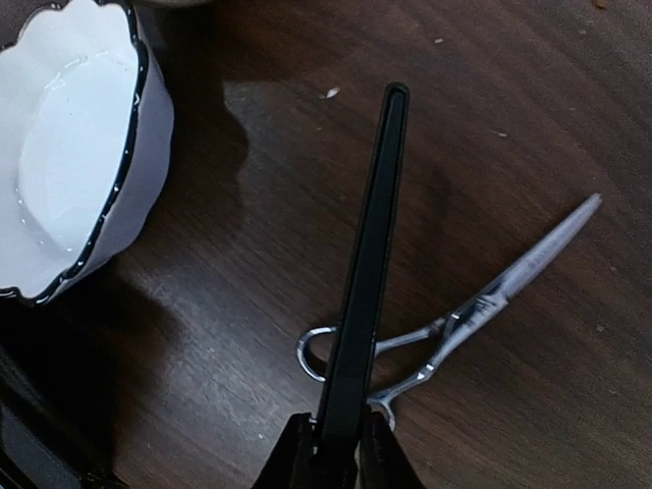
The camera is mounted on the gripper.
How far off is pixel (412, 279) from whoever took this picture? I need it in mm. Somewhere near 130 mm.
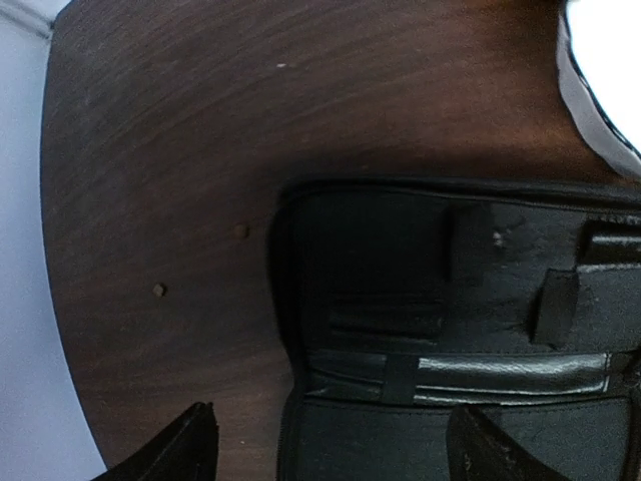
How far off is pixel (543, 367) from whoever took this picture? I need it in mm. Somewhere near 146 mm.
